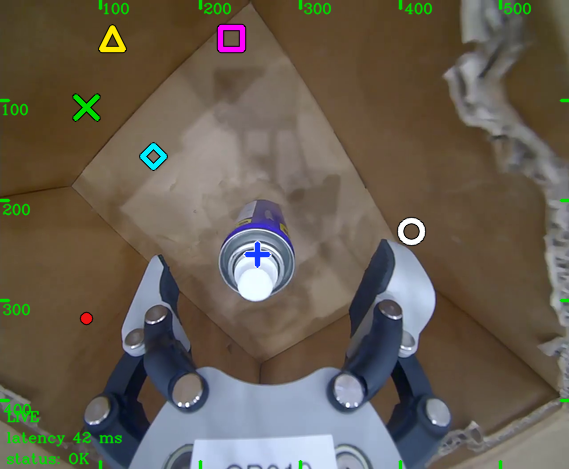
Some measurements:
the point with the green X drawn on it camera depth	5in
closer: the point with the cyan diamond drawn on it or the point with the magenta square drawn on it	the point with the magenta square drawn on it
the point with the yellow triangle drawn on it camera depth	4in
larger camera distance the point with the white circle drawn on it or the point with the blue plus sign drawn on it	the point with the white circle drawn on it
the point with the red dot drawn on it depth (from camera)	6in
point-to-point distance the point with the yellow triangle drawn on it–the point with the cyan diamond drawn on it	4in
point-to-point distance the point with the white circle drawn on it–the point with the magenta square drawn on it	8in
